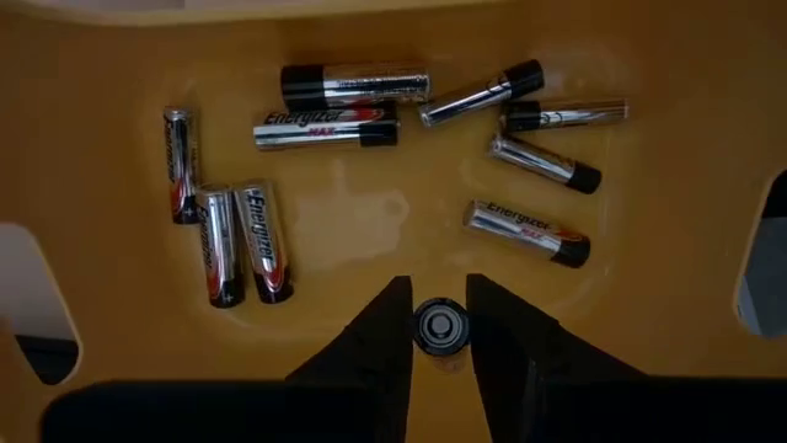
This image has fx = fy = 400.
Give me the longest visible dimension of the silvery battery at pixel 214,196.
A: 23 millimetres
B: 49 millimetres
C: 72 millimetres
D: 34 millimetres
B
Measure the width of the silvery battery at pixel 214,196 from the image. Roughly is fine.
13 millimetres
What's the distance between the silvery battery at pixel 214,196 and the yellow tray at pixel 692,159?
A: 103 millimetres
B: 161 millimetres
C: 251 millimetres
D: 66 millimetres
B
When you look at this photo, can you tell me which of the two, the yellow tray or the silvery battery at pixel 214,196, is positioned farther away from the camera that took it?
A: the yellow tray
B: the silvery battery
B
